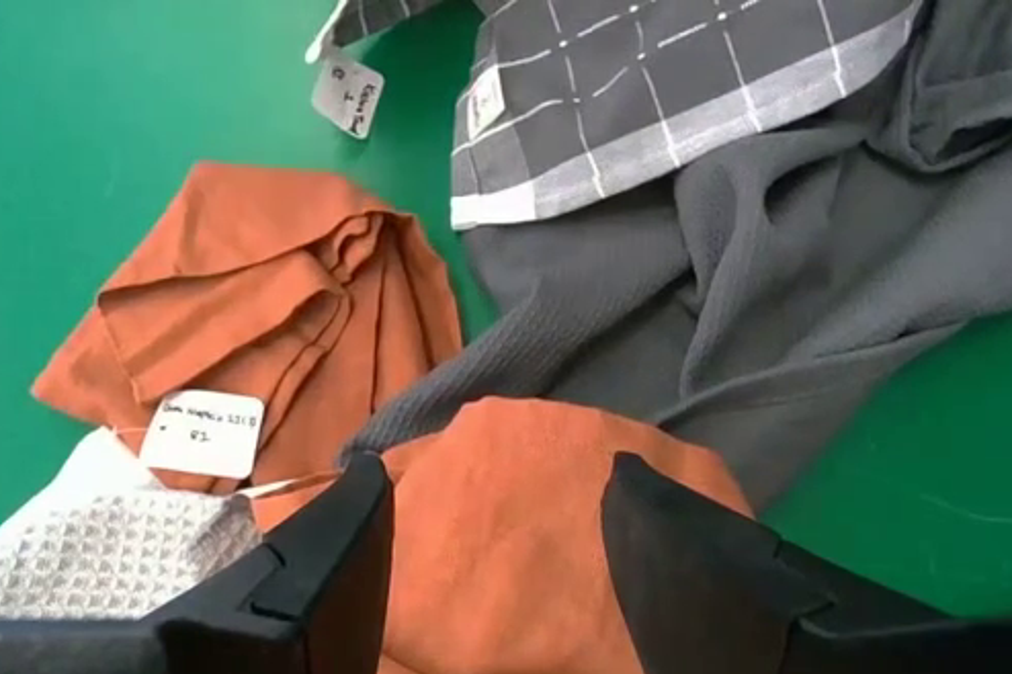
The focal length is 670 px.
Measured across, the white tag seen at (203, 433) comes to 3.4 cm.
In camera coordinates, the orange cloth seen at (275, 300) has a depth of 29.4 cm.
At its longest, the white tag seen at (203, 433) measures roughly 4.9 cm.
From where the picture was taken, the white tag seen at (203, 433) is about 28.5 cm away.
